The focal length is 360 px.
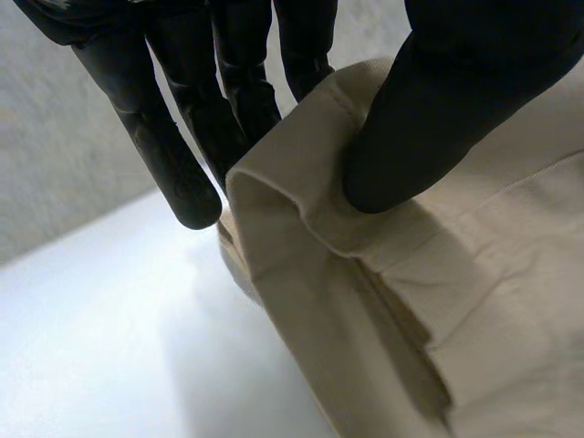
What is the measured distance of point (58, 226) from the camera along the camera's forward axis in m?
0.601

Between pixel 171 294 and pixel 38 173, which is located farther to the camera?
pixel 38 173

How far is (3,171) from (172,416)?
502 mm

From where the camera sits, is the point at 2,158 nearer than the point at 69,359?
No

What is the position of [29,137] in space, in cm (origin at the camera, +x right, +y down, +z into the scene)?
(-40.5, -13.1, 54.6)

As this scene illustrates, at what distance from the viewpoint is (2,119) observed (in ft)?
1.720

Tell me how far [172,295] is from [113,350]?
7.6 cm

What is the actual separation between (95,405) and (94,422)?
1.4 cm

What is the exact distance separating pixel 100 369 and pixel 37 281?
259 millimetres

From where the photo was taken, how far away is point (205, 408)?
26.2cm

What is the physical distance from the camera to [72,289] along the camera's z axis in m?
0.441

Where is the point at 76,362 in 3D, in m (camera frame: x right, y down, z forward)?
(-0.196, 0.127, 0.321)

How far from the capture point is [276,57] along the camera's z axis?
69.9 centimetres

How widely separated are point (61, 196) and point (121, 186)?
0.093 m

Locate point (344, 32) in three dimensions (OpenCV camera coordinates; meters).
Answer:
(0.110, -0.405, 0.759)

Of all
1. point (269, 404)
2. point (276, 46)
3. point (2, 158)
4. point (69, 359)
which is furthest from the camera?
point (276, 46)

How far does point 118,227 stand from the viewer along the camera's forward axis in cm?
56.8

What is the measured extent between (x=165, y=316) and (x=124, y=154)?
379mm

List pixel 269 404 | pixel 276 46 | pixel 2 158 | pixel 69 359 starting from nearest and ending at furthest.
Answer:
pixel 269 404 < pixel 69 359 < pixel 2 158 < pixel 276 46

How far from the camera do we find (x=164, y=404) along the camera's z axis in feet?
0.895

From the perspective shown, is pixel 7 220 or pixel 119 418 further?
pixel 7 220

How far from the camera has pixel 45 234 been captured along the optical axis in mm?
594

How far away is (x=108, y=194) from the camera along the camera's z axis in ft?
2.048
